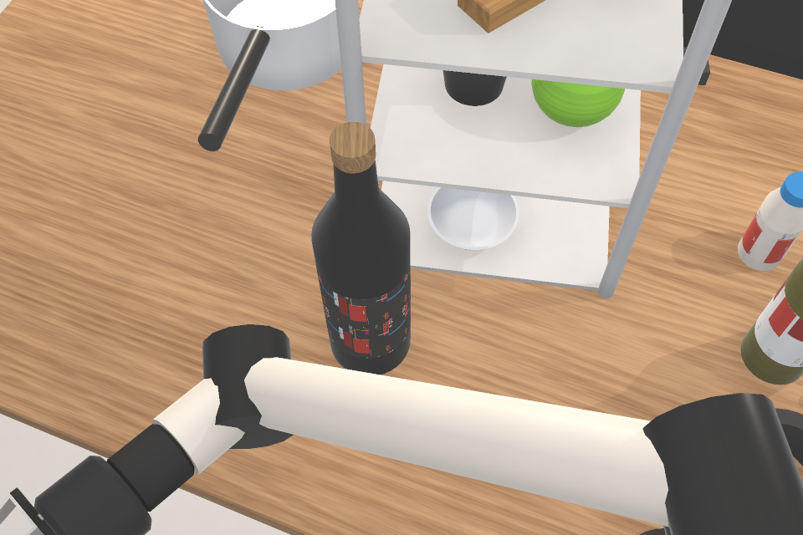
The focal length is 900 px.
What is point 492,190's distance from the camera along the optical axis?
0.757 m

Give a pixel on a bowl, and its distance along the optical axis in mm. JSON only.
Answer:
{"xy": [473, 217], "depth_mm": 907}

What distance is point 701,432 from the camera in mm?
442

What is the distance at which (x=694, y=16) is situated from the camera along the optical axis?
112.7 centimetres

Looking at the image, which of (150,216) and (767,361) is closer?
(767,361)

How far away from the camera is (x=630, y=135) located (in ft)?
2.569

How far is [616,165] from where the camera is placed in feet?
2.516

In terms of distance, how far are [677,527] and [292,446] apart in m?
0.426

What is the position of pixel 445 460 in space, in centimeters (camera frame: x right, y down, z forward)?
(2.7, 11.7, 54.4)

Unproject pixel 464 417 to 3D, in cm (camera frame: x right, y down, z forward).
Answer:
(3.8, 9.0, 53.7)

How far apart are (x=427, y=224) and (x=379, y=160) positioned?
0.152m

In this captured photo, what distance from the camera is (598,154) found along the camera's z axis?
2.535 feet

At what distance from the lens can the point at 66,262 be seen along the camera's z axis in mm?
897

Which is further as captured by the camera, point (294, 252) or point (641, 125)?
point (641, 125)

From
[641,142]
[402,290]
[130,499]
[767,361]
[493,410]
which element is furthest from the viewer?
[641,142]

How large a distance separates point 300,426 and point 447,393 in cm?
12.3

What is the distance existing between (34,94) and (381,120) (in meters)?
0.453

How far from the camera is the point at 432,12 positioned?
662mm
